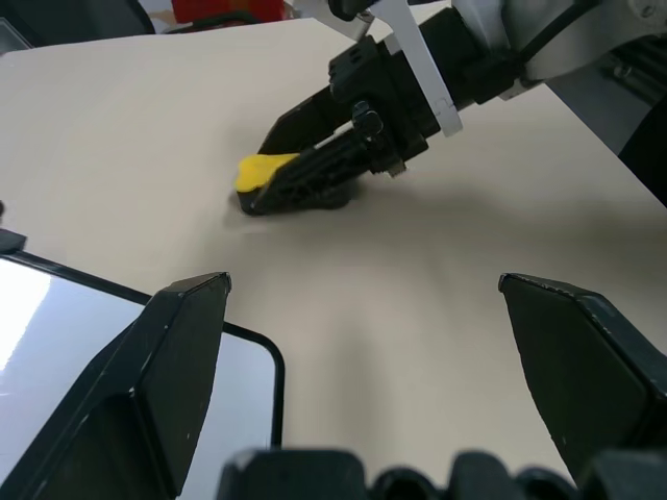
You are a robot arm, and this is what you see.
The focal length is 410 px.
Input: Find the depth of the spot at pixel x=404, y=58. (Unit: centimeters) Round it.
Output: roughly 20 cm
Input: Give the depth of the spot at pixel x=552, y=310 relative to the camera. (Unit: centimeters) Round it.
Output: roughly 8 cm
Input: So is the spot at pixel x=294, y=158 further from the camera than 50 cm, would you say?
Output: no
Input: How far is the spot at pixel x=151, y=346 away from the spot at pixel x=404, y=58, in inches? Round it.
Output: roughly 7 in
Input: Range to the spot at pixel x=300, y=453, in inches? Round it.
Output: roughly 2 in
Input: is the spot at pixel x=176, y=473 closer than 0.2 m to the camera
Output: yes
